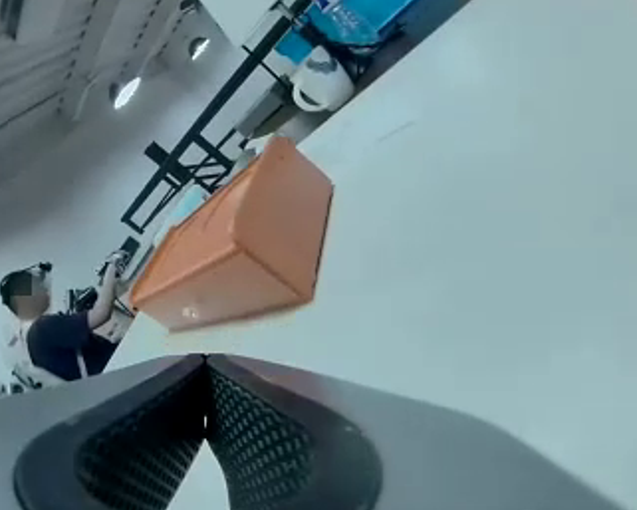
- the seated person seen at 54,332 depth value: 92.7 centimeters.
- estimated depth of the surface at 427,221: 19.3 centimeters.
- the surface at 268,112 depth estimate: 98.2 centimeters.
- the surface at 165,296 or the surface at 253,8 in front: The surface at 165,296.
- the surface at 270,197 camera depth: 23.4 centimeters.
- the surface at 262,278 observed depth: 21.5 centimeters.
